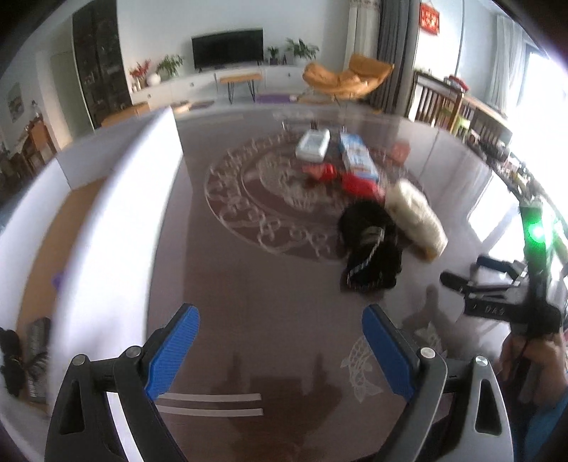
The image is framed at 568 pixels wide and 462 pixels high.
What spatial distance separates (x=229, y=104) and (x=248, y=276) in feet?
8.208

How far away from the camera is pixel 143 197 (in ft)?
0.655

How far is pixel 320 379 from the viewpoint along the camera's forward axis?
150mm

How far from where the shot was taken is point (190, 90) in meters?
2.061

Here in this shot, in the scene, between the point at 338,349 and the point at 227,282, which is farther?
the point at 227,282

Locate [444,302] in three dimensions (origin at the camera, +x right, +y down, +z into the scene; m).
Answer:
(0.184, 0.061, 0.185)

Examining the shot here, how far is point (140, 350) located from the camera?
6.6cm

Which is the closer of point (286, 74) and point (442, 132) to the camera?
point (442, 132)

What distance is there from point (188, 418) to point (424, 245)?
0.961 feet

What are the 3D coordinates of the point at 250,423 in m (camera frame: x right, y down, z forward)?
(-0.021, 0.134, 0.127)

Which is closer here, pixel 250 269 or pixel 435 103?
pixel 250 269

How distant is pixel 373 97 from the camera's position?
208.3cm

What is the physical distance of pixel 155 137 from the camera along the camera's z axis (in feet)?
0.744

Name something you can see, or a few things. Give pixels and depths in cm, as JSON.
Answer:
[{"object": "white-walled bin", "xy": [117, 220], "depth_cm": 14.4}]

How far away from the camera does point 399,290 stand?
0.648ft

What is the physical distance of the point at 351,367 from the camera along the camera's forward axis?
0.154 m

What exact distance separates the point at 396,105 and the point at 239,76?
6.215 ft

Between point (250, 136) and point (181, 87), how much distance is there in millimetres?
2651
